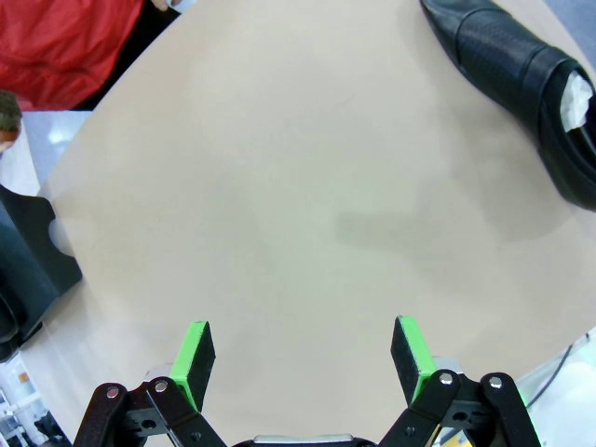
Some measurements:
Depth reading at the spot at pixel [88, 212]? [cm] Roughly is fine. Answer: 45 cm
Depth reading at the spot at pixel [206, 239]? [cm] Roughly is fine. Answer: 39 cm
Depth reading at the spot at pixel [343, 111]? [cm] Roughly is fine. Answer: 32 cm
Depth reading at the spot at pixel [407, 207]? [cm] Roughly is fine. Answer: 32 cm
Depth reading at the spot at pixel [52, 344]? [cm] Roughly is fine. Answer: 54 cm
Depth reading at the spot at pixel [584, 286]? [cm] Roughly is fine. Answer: 26 cm
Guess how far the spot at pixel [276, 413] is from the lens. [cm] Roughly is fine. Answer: 39 cm
